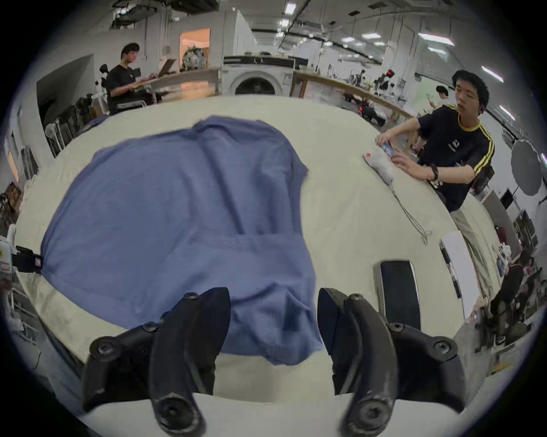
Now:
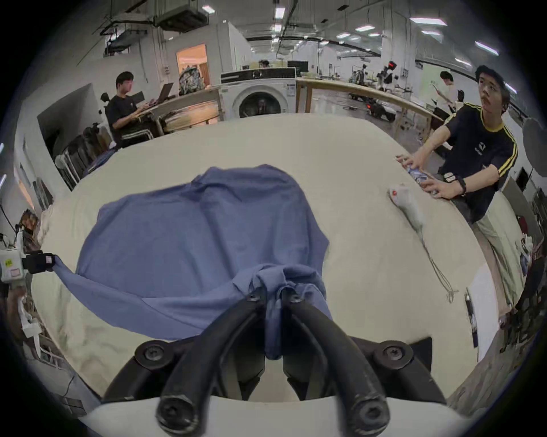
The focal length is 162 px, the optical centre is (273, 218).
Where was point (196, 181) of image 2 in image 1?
[197, 124]
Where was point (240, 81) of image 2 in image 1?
[242, 64]
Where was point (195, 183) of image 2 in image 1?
[196, 125]
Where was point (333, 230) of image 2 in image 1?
[313, 168]
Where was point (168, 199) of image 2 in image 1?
[167, 140]
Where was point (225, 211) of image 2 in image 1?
[221, 144]
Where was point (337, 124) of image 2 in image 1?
[325, 109]
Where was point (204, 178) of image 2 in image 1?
[205, 122]
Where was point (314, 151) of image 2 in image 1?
[301, 122]
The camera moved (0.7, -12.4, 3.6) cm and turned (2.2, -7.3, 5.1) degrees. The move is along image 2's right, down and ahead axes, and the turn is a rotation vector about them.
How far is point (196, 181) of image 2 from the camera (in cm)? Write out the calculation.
In image 1: (197, 124)
Lens distortion: too large to triangulate
Estimated depth ≈ 32.7 cm
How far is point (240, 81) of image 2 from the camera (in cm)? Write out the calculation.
In image 1: (242, 64)
Lens distortion: too large to triangulate
Estimated depth ≈ 92.6 cm
